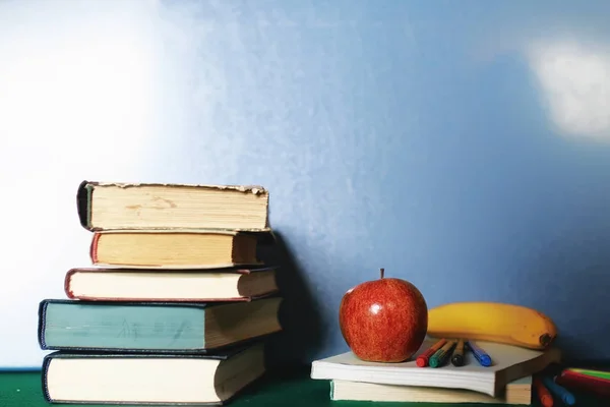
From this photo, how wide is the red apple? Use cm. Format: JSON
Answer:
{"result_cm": 7.6}
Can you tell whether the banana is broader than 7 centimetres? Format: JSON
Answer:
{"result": false}
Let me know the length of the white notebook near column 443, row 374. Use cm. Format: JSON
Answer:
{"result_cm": 20.5}
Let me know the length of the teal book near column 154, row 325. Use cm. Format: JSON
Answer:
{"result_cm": 20.1}
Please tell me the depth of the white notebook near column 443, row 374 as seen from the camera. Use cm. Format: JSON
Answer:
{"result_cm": 84.2}
